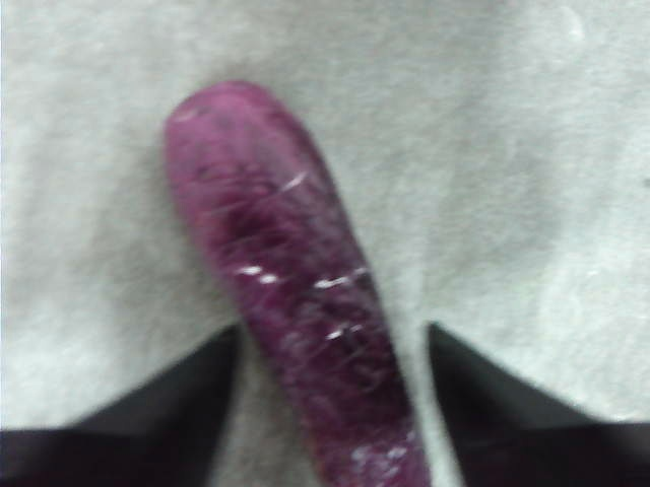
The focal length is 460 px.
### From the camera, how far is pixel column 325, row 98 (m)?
The depth is 0.147 metres.

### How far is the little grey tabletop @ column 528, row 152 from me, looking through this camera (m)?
Its depth is about 0.159 metres.

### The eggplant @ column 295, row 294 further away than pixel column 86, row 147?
No.

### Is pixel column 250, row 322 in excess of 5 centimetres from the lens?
Yes.

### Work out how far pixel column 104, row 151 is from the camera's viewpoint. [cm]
About 13.9 centimetres.

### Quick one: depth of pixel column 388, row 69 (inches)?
The camera is 5.9 inches from pixel column 388, row 69.

